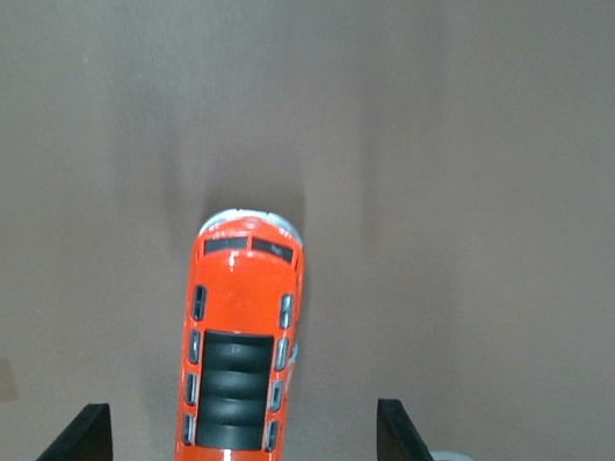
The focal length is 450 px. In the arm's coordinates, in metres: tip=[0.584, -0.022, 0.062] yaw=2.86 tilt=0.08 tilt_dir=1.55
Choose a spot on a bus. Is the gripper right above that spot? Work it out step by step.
Bus: pixel (239, 364)
Where the gripper would land: (247, 398)
Error right in the picture ≈ -0.003 m
Error up in the picture ≈ 0.014 m
Picture right, in the arm's axes = (cos(yaw), sin(yaw)) = (cos(2.86), sin(2.86)) = (-0.961, 0.278)
Picture up, in the arm's axes = (-sin(yaw), cos(yaw)) = (-0.278, -0.961)
Move = error right · picture right + error up · picture up = -0.003 · (-0.961, 0.278) + 0.014 · (-0.278, -0.961) = (-0.001, -0.014) m
New position = tip + move = (0.584, -0.022) + (-0.001, -0.014) = (0.583, -0.036) m
Distance to move = √((-0.001)² + (-0.014)²) = 0.014 m
Lined up (within 0.02 m)? 0.014 < 0.02, so yes
